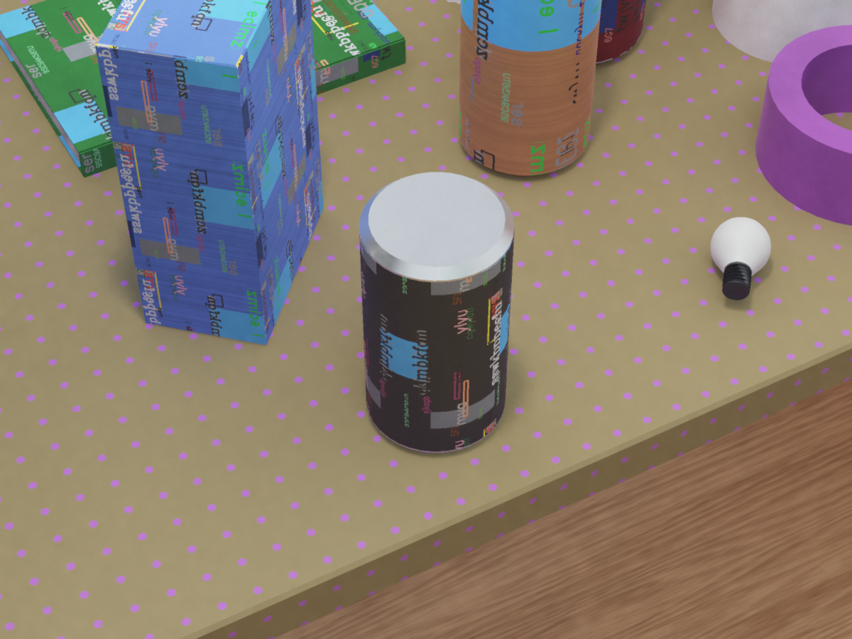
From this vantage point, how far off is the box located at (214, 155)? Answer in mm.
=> Around 736 mm
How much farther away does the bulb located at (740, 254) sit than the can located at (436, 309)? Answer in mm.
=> Around 131 mm
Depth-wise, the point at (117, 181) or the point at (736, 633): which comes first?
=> The point at (117, 181)
